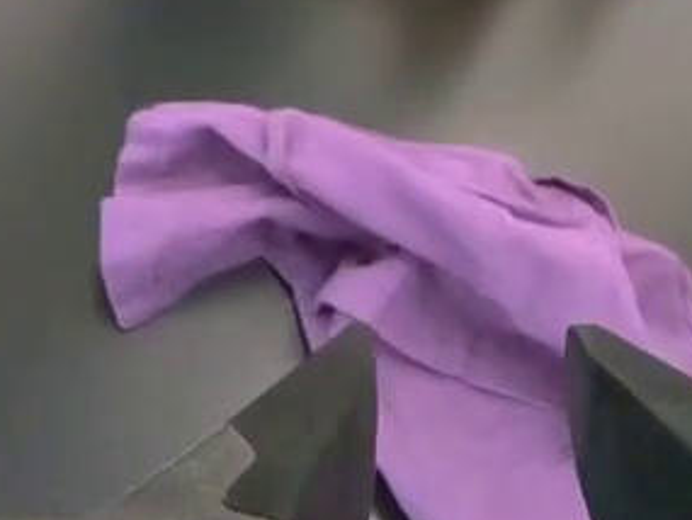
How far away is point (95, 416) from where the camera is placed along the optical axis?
0.30 meters

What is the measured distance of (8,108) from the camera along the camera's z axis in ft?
1.08

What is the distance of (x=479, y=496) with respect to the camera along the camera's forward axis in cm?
30.4

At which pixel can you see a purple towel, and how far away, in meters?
(421, 270), 0.318 meters

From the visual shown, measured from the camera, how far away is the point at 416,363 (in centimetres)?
32.0

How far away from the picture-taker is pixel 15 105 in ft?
1.09

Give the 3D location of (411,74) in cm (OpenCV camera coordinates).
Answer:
(3.3, -9.3, 39.0)

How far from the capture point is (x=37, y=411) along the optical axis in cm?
29.3

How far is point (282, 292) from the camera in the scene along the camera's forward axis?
0.33 meters

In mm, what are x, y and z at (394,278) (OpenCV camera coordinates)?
(20, 7, 316)

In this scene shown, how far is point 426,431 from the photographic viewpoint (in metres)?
0.31

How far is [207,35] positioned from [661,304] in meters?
0.24

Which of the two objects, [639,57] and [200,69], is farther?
[639,57]

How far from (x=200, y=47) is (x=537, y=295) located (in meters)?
0.19

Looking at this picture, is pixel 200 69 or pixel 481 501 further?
pixel 200 69

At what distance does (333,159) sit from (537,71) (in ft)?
0.55

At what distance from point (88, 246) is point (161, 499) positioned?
27.1 cm

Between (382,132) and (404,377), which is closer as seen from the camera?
(404,377)
